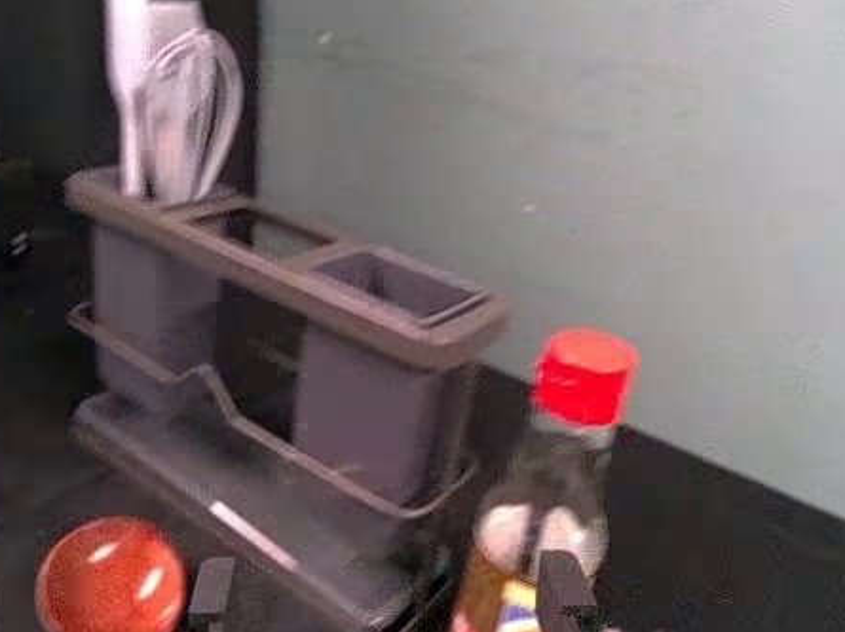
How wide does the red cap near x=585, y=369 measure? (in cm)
3.0 cm.
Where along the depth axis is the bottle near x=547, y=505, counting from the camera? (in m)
0.268 m.
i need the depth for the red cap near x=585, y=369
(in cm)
24.3 cm.
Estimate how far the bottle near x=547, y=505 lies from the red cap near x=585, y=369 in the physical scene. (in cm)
5.7 cm.
